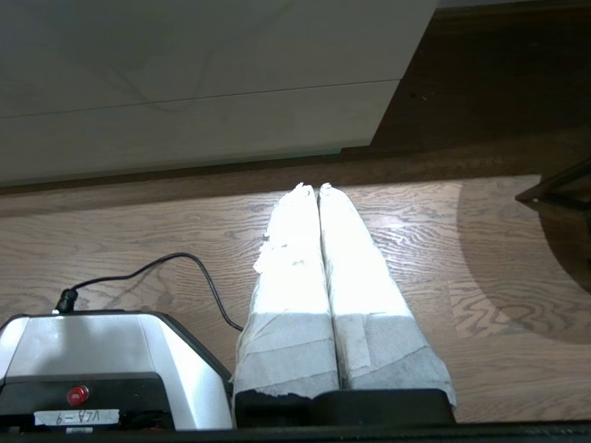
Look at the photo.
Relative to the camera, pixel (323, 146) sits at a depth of 0.852 meters.
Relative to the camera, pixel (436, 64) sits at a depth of 0.946 meters.
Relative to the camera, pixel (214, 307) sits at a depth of 0.843 meters.
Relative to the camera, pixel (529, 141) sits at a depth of 0.914 meters.
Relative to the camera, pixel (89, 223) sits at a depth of 0.879 meters.
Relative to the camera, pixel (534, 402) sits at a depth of 0.821 meters.
